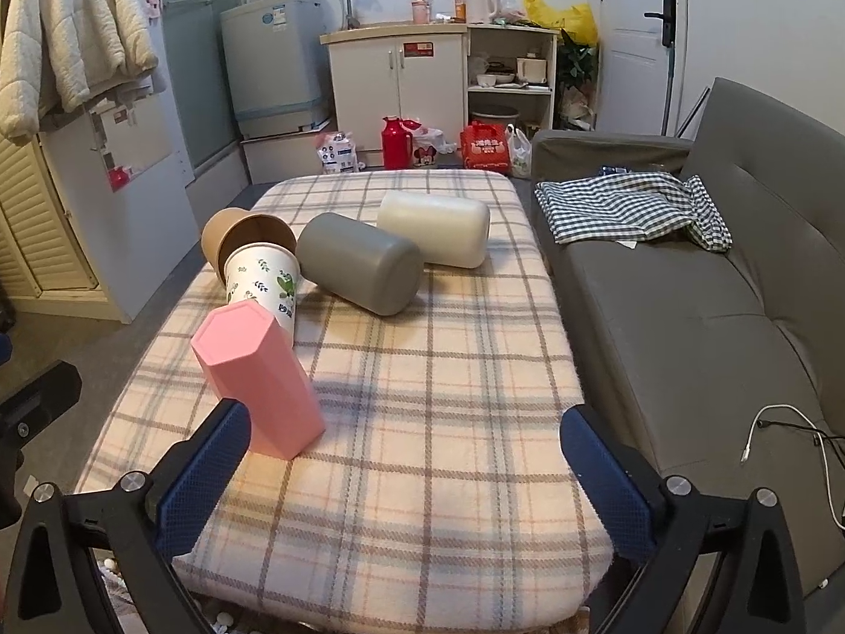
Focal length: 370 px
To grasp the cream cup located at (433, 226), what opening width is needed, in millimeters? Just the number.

67

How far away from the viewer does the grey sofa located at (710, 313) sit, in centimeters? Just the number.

56.1

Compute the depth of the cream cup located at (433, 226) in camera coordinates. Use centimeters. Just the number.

34.1

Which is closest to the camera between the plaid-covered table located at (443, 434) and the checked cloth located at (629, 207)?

plaid-covered table

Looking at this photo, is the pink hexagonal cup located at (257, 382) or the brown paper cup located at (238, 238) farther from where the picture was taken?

brown paper cup

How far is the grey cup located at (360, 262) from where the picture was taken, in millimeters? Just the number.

298

